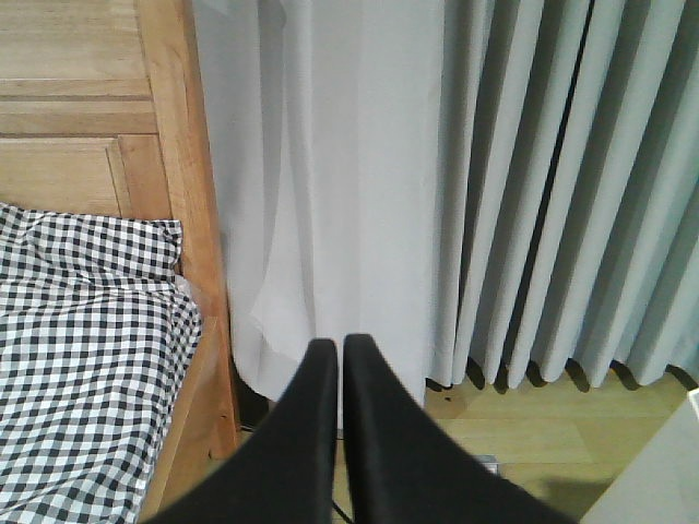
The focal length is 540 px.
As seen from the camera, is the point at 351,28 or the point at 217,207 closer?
the point at 351,28

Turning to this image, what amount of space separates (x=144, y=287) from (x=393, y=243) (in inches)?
16.70

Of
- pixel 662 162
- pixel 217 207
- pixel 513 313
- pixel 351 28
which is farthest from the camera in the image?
pixel 513 313

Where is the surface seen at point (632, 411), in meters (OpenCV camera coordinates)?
(0.726, 0.424, 1.346)

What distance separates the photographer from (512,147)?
1069 millimetres

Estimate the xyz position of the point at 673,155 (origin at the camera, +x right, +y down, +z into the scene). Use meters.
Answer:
(0.657, -0.165, 1.070)

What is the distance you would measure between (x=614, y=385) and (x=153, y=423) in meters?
1.216

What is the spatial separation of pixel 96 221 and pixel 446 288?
2.252 feet

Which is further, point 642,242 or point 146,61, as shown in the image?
point 642,242

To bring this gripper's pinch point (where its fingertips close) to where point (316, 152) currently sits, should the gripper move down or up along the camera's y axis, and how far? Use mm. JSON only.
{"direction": "up", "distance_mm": 173}

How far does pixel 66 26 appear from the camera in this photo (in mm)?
765

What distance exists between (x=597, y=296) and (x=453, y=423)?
1.513 ft

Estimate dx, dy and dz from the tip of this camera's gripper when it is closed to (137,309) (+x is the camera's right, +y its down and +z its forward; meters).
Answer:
(-0.284, 0.069, 0.647)

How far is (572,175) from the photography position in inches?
42.65

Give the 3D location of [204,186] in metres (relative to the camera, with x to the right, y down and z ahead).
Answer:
(-0.214, -0.085, 0.868)

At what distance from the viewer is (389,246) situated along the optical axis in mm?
972

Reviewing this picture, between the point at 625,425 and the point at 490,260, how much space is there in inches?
21.20

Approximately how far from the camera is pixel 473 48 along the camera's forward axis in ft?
3.128

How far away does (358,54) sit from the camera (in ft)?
2.951

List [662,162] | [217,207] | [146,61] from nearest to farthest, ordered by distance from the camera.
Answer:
1. [146,61]
2. [217,207]
3. [662,162]

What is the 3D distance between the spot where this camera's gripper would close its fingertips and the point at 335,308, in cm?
90.7

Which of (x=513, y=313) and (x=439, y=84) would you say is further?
(x=513, y=313)

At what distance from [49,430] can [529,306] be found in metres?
0.975

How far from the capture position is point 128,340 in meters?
0.740

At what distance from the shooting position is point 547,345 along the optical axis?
1319 mm

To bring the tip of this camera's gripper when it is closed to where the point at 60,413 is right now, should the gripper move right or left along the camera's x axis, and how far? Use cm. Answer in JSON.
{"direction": "left", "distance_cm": 33.0}

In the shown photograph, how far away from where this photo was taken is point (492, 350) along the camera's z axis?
4.231ft
